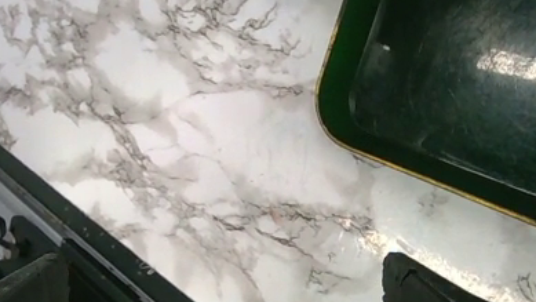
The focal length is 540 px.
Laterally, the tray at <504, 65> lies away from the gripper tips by 13.1 centimeters right.
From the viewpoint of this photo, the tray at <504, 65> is 25.7 centimeters away.
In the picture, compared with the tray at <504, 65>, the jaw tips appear lower.
